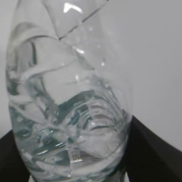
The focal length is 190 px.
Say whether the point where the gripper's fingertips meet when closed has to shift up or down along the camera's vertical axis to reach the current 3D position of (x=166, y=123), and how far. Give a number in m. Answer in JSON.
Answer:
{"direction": "down", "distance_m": 0.044}

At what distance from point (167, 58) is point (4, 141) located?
397 mm

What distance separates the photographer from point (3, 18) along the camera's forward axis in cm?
36.5

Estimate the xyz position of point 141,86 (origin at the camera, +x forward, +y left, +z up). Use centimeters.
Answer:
(42.4, -11.2, 1.0)

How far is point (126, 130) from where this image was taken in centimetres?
10.2

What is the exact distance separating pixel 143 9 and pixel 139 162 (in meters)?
0.431

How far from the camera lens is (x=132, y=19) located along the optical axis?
1.457ft

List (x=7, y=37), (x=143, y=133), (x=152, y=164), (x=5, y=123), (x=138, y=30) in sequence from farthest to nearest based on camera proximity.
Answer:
(x=138, y=30)
(x=7, y=37)
(x=5, y=123)
(x=143, y=133)
(x=152, y=164)

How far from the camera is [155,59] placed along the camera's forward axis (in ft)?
1.370

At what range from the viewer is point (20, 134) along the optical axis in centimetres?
8.8

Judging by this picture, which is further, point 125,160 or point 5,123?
point 5,123

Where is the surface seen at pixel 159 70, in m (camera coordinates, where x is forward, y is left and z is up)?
(0.413, -0.148, 0.044)

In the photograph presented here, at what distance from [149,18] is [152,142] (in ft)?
1.353

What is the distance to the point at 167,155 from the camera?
7.5cm

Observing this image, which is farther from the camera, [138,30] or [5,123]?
[138,30]

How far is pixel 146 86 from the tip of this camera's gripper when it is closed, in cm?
32.7

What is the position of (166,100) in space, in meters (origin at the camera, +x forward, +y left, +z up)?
(0.400, -0.156, -0.019)

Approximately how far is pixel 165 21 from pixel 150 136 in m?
0.402

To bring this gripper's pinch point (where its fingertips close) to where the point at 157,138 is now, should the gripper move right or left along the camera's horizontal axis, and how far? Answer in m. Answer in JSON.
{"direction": "right", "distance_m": 0.039}

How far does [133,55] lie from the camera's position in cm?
43.1

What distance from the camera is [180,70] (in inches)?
15.78

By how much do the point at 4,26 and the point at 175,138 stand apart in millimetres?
402

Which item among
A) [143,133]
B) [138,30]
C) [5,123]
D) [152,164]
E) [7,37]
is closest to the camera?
[152,164]

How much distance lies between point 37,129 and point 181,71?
1.214 feet

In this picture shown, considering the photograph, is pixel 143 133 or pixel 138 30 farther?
pixel 138 30

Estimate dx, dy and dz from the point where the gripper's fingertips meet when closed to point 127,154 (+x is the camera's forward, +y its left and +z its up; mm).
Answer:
(-19, -28, -13)

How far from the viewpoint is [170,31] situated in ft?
1.369
